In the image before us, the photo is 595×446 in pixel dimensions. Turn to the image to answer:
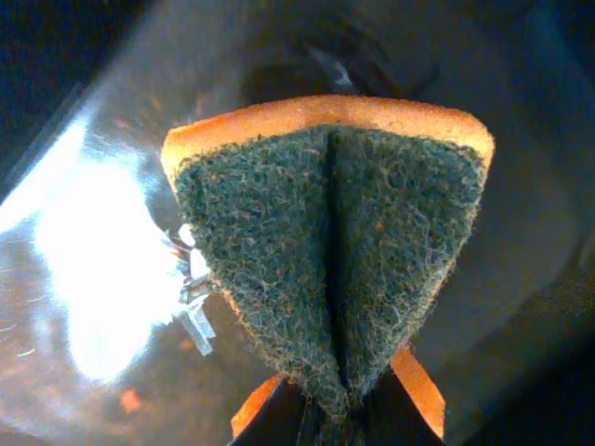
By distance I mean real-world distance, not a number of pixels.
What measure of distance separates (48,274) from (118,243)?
0.073 feet

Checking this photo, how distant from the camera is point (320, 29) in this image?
99 mm

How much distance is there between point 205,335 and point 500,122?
0.112 metres

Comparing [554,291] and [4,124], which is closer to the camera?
[4,124]

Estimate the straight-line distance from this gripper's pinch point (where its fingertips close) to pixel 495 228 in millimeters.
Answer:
69

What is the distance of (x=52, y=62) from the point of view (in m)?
0.090

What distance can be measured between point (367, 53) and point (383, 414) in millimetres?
83

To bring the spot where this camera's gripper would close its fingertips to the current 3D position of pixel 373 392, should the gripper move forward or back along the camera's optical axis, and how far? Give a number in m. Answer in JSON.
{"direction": "back", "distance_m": 0.026}

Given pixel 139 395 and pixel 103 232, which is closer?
pixel 103 232

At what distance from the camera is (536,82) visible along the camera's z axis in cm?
10.5

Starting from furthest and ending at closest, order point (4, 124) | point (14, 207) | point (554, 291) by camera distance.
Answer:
point (554, 291) > point (14, 207) > point (4, 124)

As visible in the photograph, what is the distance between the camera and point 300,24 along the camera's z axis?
0.323 ft

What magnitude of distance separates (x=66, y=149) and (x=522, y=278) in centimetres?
14.2

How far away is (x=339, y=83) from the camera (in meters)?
0.104

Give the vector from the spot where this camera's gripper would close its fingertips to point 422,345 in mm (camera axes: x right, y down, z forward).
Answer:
(35, 10, 45)

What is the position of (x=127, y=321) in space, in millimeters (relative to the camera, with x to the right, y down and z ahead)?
(-52, 30, 130)

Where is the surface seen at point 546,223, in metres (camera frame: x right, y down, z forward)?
(0.081, 0.000, 0.123)

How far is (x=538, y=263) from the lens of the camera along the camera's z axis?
0.128m

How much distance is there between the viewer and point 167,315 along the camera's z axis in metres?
0.130

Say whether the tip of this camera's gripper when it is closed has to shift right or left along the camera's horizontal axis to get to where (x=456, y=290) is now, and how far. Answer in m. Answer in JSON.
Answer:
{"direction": "right", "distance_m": 0.045}

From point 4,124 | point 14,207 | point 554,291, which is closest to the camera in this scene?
point 4,124

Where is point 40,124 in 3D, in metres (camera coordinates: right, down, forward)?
(-0.062, -0.024, 0.103)

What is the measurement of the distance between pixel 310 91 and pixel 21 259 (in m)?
0.093

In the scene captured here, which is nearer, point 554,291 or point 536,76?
point 536,76

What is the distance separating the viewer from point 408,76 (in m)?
0.104

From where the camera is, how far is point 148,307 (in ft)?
0.421

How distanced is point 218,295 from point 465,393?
4.03 inches
